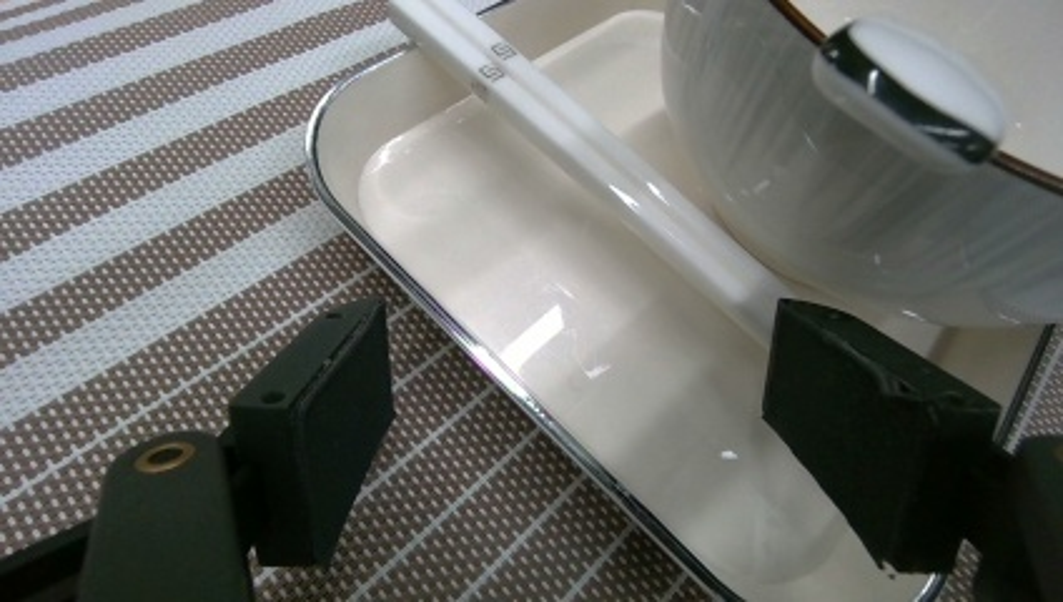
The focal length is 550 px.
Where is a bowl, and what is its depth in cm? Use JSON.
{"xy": [778, 161], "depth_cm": 8.6}
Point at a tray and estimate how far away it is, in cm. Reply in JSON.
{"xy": [427, 199], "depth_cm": 13.0}
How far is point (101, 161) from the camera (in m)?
0.12
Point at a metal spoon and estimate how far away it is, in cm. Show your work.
Location: (911, 81)
Endpoints: (828, 39), (997, 148)
Apparent span = sqrt((997 - 828)^2 + (148 - 39)^2) = 201 px
Actual span: about 1.7 cm
Distance = focal length * actual span / apparent span = 550 * 1.7 / 201 = 4.7 cm
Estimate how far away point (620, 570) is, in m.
0.10
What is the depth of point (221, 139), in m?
0.13
